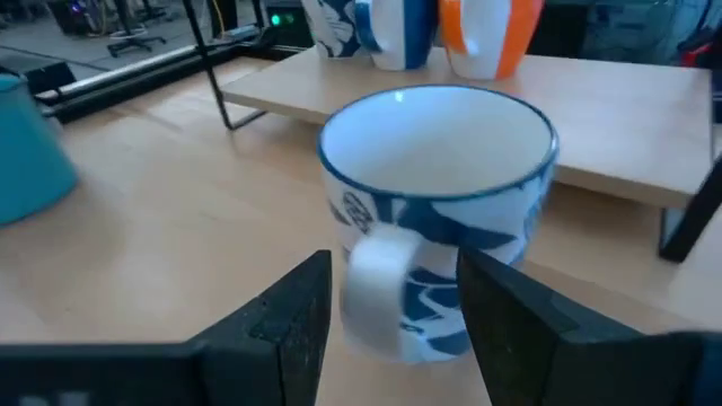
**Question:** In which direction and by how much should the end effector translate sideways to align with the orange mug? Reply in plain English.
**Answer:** Taken left-right from the claw, the orange mug is located 9.0 centimeters right.

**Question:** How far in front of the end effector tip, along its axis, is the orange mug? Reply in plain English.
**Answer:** Projected onto the approach axis, the distance from the fingertips to the orange mug comes to 22.4 centimeters.

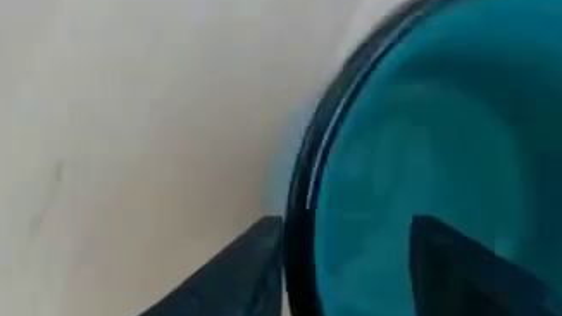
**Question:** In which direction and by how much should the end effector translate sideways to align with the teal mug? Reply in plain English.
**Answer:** Taken left-right from the claw, the teal mug is located 6.0 centimeters right.

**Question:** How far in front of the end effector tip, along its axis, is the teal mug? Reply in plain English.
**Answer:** Projected onto the approach axis, the distance from the fingertips to the teal mug comes to 5.8 centimeters.

